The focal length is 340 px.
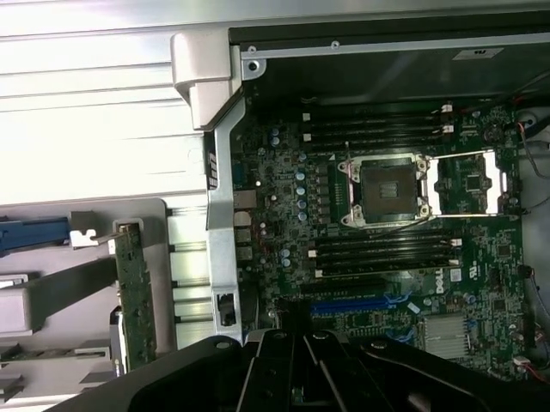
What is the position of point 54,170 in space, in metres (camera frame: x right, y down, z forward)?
(-0.241, -0.044, 0.368)

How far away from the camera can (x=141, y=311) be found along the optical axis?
1.032 feet

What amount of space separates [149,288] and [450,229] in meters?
0.319

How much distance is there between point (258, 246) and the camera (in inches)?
13.76

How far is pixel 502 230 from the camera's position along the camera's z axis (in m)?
0.357

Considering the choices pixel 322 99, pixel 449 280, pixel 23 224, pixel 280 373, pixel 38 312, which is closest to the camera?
pixel 280 373

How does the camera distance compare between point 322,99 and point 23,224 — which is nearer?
point 23,224

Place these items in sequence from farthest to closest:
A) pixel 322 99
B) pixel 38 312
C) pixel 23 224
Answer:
pixel 322 99, pixel 23 224, pixel 38 312

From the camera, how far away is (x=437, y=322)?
13.76 inches

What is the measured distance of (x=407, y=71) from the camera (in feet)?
0.868

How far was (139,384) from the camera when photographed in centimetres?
7.9

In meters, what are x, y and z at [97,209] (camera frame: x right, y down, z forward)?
(-0.192, 0.000, 0.365)

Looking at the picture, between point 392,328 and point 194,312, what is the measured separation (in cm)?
21.4

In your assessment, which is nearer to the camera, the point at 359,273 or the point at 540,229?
the point at 359,273

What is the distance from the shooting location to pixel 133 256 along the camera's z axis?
1.027 ft

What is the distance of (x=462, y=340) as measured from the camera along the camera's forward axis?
1.160 ft

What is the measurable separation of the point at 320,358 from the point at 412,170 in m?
0.299

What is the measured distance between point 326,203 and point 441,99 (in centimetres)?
16.2

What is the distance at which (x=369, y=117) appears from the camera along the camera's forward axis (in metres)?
0.350

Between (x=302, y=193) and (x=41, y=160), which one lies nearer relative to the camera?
(x=302, y=193)

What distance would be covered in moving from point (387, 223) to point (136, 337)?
26.9cm

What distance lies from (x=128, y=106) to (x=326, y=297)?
0.967 ft

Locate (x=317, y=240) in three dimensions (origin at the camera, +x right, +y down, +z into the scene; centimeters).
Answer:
(4.5, 3.1, 34.9)
